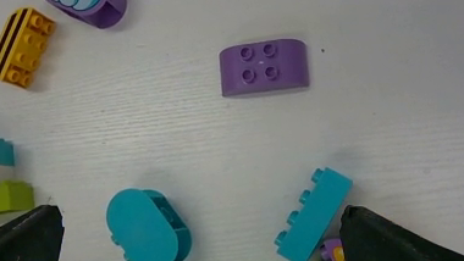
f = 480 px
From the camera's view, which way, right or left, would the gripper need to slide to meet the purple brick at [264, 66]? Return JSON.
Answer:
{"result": "right"}
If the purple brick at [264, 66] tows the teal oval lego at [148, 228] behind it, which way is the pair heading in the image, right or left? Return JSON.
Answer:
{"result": "right"}
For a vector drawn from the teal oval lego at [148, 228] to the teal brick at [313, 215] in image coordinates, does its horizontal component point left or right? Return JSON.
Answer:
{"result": "right"}
